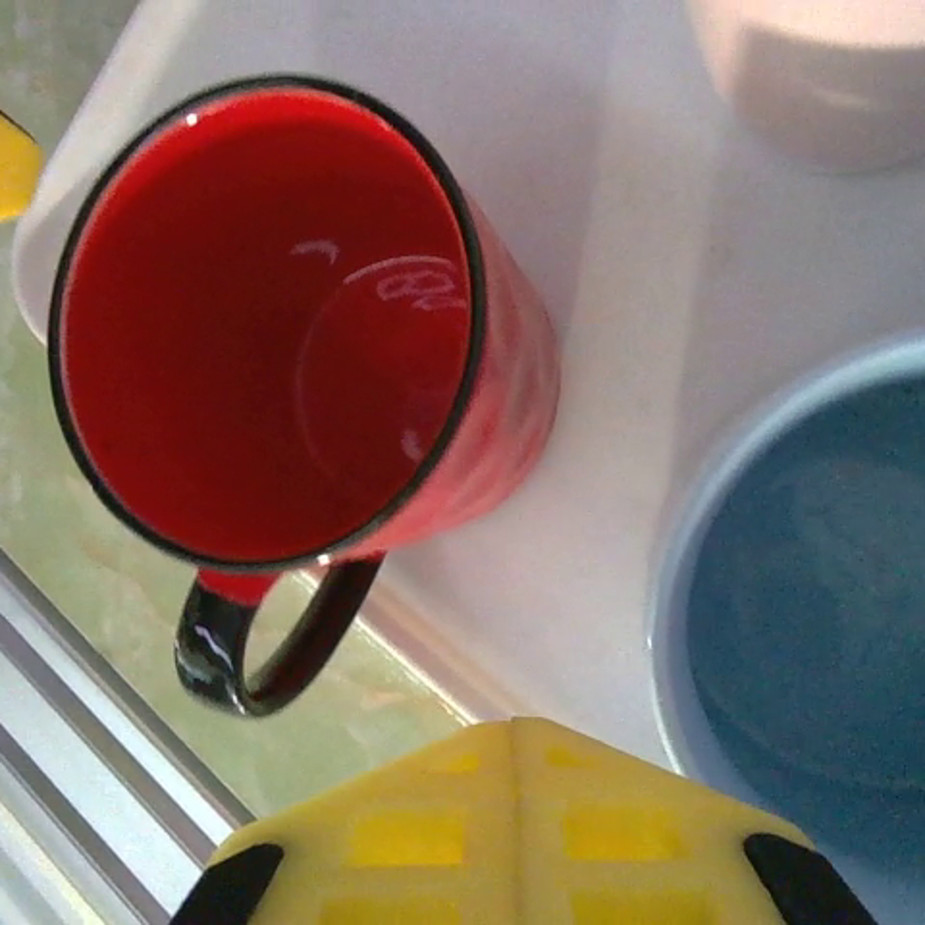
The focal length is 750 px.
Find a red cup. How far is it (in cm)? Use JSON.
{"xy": [303, 347], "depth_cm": 21.1}
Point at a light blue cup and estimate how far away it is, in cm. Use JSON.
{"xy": [881, 607], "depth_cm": 17.5}
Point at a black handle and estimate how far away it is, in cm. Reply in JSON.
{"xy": [212, 634], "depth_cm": 14.1}
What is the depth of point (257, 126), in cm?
14.0
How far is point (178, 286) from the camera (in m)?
0.164
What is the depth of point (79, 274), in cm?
14.4
